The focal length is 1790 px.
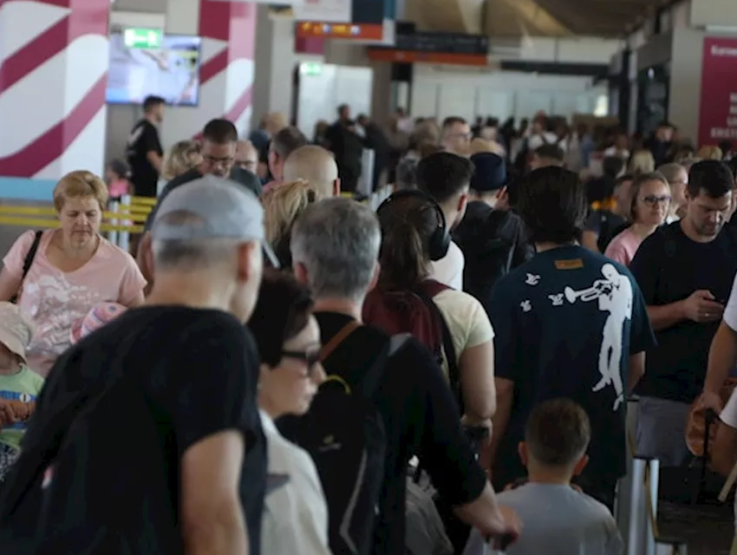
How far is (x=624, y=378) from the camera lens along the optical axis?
227 inches

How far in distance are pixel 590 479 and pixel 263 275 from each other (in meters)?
2.36

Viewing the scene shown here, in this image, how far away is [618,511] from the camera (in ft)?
19.9

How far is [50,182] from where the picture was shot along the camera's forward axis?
14835 mm

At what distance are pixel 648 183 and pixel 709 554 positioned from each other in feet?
5.90

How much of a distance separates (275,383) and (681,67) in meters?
28.1

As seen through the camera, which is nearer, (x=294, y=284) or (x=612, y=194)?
(x=294, y=284)

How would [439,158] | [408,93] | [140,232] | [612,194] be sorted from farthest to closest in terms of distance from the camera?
1. [408,93]
2. [612,194]
3. [140,232]
4. [439,158]

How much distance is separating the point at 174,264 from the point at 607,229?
780 centimetres

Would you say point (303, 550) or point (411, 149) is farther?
point (411, 149)

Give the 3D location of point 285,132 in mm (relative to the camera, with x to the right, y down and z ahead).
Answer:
(-467, -819, 10078)

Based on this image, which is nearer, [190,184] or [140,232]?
[190,184]

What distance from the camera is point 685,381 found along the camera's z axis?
7.34m

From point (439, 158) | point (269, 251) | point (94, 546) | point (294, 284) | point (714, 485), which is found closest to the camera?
point (94, 546)

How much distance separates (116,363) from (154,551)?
32 centimetres

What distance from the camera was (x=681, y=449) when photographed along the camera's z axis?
289 inches

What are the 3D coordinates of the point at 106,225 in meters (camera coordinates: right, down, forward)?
(-1.72, -0.34, 11.72)

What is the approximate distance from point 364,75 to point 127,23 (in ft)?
86.5

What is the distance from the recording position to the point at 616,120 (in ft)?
140

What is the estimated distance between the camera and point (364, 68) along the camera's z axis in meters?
55.7

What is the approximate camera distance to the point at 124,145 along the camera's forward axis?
26636 mm

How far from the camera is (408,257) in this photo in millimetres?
5121

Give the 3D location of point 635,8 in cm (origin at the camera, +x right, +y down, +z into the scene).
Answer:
(594, -598, 3968)
